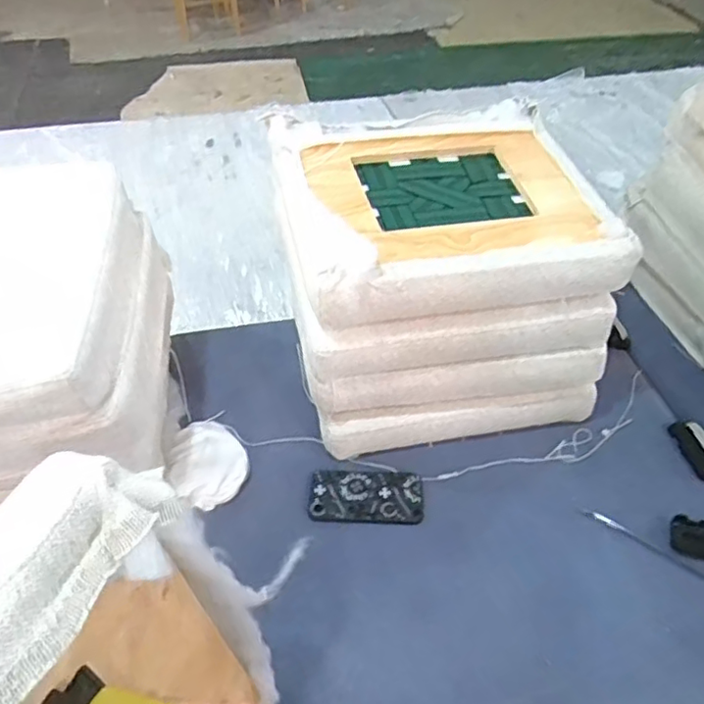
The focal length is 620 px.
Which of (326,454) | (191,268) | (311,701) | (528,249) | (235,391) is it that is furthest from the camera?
(191,268)

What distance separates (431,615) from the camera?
2.597 ft

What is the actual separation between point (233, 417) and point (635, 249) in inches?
25.73

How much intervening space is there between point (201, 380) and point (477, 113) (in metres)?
0.666

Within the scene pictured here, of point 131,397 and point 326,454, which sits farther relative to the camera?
point 326,454

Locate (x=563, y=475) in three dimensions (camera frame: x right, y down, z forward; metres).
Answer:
(0.322, 0.187, 0.943)

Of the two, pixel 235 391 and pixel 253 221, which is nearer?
pixel 235 391

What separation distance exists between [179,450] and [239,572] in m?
0.212

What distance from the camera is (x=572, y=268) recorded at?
31.75 inches

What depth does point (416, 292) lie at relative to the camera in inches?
30.86

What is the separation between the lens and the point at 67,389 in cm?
67.2

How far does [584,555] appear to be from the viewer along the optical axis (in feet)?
2.795

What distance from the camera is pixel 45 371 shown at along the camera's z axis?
0.674 metres

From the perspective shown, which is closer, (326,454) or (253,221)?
(326,454)

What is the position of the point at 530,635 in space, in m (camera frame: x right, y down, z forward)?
(0.224, 0.356, 0.776)

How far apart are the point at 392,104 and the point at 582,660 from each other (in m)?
2.202

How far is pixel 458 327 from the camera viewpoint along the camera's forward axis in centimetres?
83.9

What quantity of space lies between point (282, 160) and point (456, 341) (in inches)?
16.10

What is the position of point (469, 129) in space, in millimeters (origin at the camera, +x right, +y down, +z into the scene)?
(200, -378, 1055)

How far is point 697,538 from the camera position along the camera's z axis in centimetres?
87.1

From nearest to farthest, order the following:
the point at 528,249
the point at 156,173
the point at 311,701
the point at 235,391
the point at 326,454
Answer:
the point at 311,701
the point at 528,249
the point at 326,454
the point at 235,391
the point at 156,173

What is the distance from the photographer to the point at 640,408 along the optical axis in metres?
1.050

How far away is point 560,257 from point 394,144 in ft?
1.217
